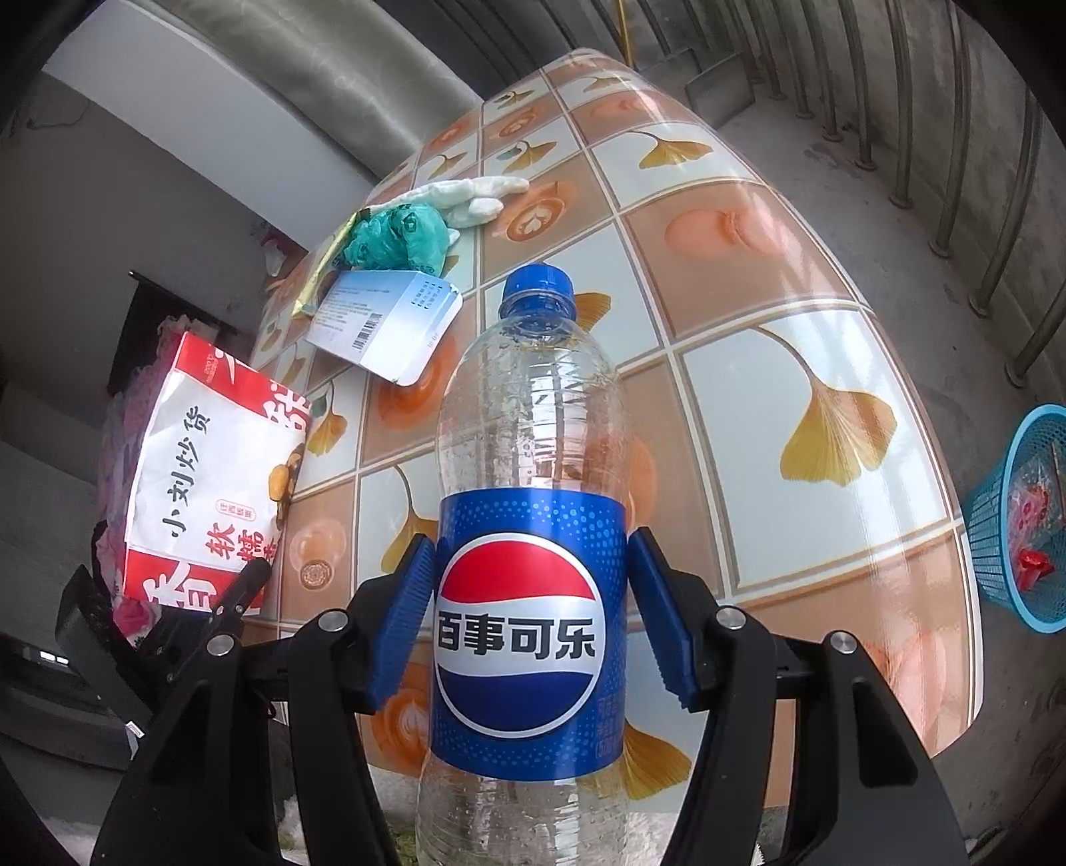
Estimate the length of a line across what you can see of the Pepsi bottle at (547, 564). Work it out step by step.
Physical size ≈ 4.7 cm
Edges: (439, 564), (623, 565)
Apparent size = sqrt((623 - 439)^2 + (565 - 564)^2) = 184 px
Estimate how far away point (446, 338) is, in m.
0.246
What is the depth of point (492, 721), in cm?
7.7
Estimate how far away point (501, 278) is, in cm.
23.9
